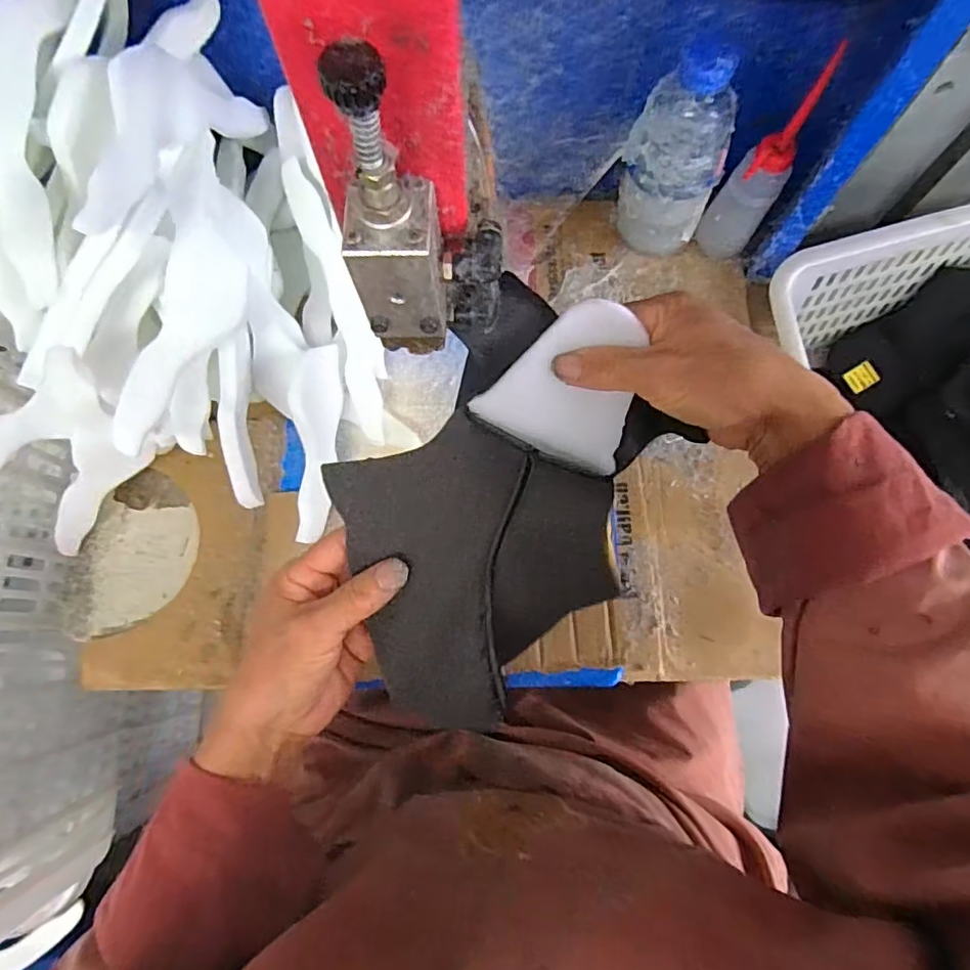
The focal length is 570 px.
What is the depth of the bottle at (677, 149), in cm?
51.0
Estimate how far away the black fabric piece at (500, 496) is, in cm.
33.2
